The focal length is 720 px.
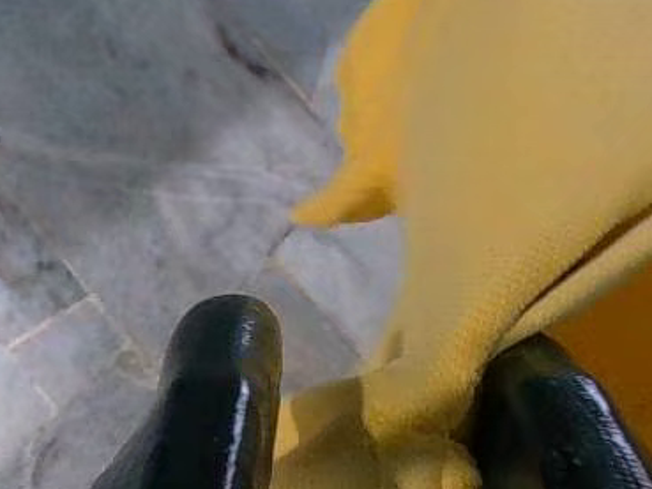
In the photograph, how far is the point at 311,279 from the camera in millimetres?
755

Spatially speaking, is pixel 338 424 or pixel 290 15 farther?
pixel 290 15

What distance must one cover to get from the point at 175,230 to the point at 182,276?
5.0 centimetres

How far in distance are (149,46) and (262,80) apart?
0.129 metres

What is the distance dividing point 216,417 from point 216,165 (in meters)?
0.724

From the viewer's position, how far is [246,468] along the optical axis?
6.4 centimetres

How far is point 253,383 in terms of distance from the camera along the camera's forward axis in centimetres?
7.3

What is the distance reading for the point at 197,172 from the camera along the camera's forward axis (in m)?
0.767

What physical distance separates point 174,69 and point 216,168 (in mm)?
128

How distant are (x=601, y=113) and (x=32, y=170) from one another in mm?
702

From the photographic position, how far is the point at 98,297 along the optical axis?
2.265 feet

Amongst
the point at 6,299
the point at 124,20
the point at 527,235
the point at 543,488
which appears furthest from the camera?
the point at 124,20

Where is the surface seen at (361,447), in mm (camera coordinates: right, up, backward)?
(4, -25, -86)

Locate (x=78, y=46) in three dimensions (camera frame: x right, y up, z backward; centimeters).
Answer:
(-26.7, 21.2, -78.9)

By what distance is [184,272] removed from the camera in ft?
2.366

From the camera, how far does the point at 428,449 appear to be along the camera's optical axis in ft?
0.265

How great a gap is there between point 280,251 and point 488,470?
0.684 meters

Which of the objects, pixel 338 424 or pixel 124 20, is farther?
pixel 124 20

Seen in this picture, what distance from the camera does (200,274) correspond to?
72.5 centimetres

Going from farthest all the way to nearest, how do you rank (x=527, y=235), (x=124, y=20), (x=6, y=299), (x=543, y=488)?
(x=124, y=20), (x=6, y=299), (x=527, y=235), (x=543, y=488)

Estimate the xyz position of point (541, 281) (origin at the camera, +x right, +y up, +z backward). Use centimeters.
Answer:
(2.5, -0.4, -8.4)

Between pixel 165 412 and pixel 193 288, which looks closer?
pixel 165 412

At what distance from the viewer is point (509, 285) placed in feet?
0.276
